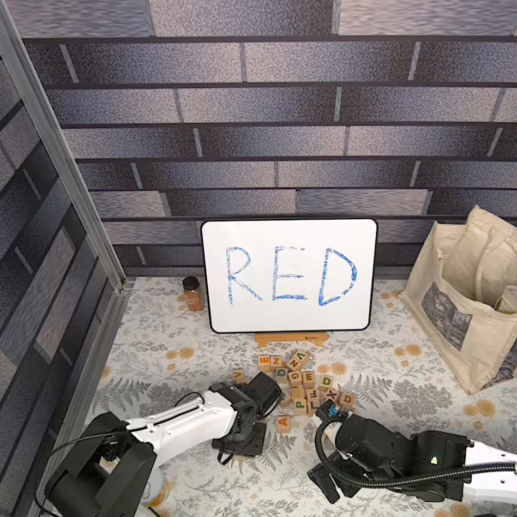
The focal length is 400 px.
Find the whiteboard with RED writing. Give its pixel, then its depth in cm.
(262, 275), 97.9 cm
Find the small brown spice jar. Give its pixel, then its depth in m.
(193, 294), 1.103 m
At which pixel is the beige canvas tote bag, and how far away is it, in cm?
(473, 286), 105.5 cm
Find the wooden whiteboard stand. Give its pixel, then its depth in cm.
(262, 338), 104.3 cm
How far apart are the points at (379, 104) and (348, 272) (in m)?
0.38
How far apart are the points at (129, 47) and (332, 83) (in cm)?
41.8
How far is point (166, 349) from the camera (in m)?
1.07
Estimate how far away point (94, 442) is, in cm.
46.4
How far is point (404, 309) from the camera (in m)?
1.17
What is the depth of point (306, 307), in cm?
101.5
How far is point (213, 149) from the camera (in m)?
0.96
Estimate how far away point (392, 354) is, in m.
1.06
